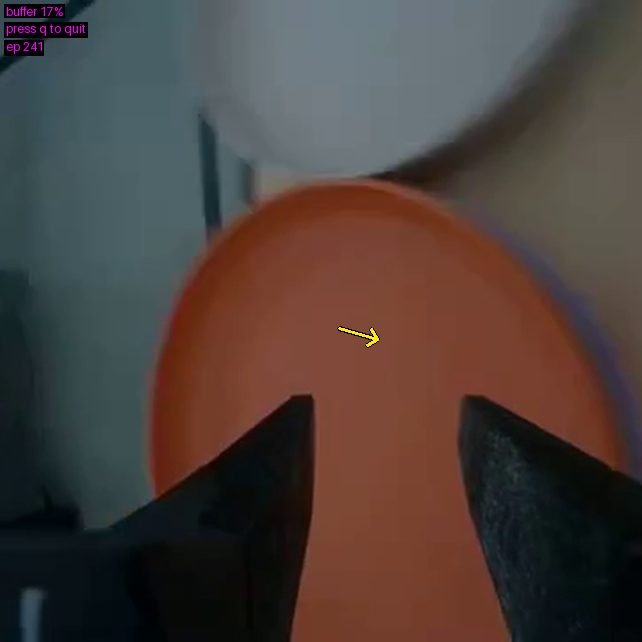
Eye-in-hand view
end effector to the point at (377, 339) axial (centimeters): 10.7
